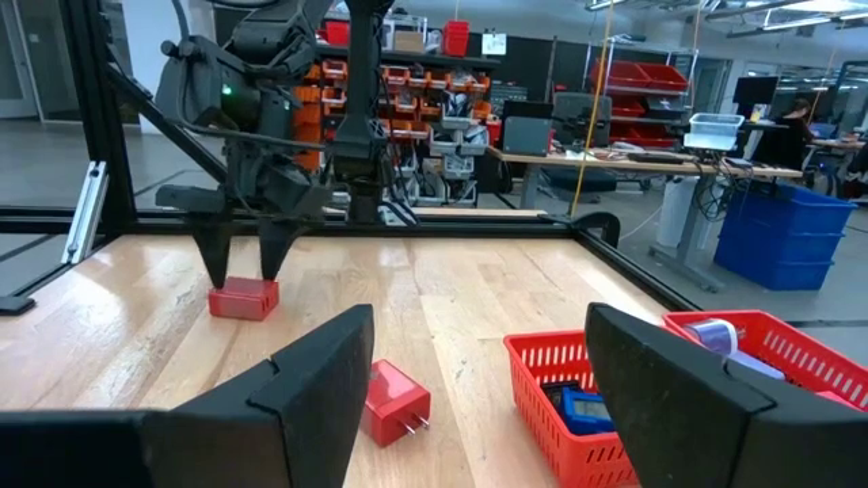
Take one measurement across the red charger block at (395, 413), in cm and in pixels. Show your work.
Real span ≈ 5.1 cm
Opposite edges: (390, 444), (404, 373)
Span in pixels = √((404 − 390)² + (444 − 373)²) = 72 px
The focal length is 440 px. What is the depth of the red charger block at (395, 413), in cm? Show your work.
Distance = focal length × real span / span in pixels = 440 × 5.1 / 72 = 31.2 cm
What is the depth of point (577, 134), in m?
2.65
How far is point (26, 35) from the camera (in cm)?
447.2
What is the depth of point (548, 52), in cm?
411.2
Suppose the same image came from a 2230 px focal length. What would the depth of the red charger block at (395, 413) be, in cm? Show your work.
Distance = focal length × real span / span in pixels = 2230 × 5.1 / 72 = 158.0 cm
